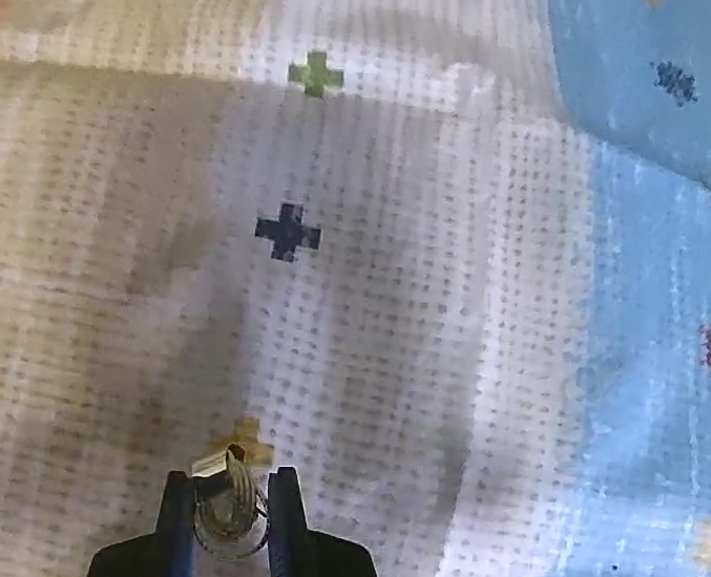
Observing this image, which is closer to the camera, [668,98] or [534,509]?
[534,509]

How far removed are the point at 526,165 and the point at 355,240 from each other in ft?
0.196

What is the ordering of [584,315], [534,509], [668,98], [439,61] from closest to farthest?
1. [534,509]
2. [584,315]
3. [439,61]
4. [668,98]

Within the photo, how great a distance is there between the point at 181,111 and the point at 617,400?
14.4cm

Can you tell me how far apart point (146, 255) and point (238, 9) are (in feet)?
0.301

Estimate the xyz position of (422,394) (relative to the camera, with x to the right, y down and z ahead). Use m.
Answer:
(0.017, 0.025, 0.155)

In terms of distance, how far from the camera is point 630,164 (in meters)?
0.193

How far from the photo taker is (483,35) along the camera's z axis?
0.691 feet

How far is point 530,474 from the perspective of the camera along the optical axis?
0.154 meters

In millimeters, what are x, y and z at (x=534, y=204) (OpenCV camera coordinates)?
(52, -25, 182)

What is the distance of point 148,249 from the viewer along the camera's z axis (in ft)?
0.511

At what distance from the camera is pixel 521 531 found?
14.8 centimetres

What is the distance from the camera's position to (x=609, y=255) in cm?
18.1

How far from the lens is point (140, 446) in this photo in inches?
5.40

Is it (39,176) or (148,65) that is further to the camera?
(148,65)

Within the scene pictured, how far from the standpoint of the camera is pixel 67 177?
0.159 m

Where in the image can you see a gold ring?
[228, 511]
